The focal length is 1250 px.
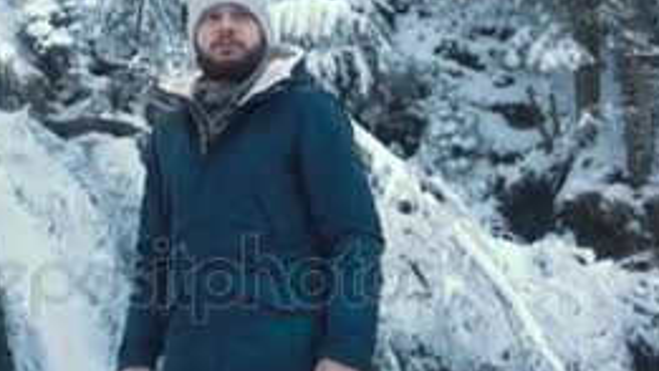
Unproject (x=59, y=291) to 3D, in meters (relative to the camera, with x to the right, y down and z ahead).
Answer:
(-2.06, 0.81, 9.43)

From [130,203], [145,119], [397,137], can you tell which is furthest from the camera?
[397,137]

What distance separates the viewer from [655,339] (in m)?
11.7

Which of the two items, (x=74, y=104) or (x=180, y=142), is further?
(x=74, y=104)

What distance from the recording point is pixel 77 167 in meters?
10.7

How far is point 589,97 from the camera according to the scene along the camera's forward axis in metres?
17.1

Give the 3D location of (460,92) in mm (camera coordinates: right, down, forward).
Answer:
(1881, -1357, 18358)

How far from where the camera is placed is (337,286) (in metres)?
2.80

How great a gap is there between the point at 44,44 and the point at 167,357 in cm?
1053

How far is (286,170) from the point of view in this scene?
2.89m

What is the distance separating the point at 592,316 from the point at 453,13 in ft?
30.6

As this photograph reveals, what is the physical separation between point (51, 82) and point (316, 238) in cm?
1112

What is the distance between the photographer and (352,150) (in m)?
2.93

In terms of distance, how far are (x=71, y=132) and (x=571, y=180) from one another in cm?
725

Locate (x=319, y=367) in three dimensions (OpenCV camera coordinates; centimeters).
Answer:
(-2, 39, 273)

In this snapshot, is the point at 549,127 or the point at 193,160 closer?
the point at 193,160

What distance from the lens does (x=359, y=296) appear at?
2.77 m

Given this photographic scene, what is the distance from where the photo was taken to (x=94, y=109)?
12.7m

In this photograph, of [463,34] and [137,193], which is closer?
[137,193]

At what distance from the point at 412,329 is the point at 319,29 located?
273 cm

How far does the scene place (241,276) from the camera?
2.81m

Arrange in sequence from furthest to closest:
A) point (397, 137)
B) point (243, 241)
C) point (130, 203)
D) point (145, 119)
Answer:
point (397, 137) > point (145, 119) > point (130, 203) > point (243, 241)

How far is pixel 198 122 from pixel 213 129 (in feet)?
0.24
